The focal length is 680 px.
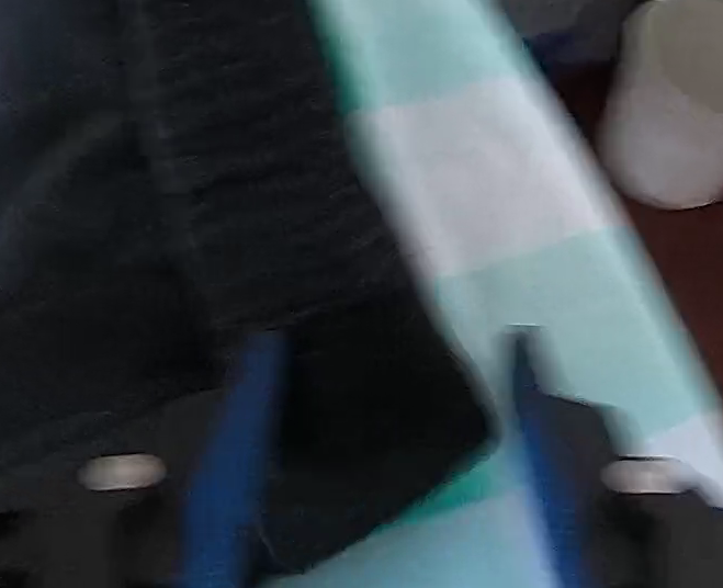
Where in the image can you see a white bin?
(713, 113)

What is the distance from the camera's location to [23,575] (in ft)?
0.221

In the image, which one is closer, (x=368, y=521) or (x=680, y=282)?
(x=368, y=521)

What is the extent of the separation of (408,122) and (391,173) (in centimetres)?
1.9

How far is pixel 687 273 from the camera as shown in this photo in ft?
2.690

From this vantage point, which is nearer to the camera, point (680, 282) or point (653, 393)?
point (653, 393)

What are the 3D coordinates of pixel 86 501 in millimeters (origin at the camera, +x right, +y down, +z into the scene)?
(-33, 26, 74)

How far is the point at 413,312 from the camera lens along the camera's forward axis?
13.6cm

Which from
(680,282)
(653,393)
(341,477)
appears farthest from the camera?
(680,282)

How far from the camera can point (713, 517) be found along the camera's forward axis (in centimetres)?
7.1

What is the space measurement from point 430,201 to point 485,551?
90 millimetres

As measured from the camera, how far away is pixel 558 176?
17.8 cm

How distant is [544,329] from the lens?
0.524 feet

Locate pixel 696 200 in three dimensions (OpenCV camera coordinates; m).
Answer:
(0.454, -0.116, 0.835)

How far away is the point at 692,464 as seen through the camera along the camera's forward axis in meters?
0.142

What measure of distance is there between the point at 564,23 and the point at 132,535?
829 mm

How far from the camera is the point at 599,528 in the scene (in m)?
0.076
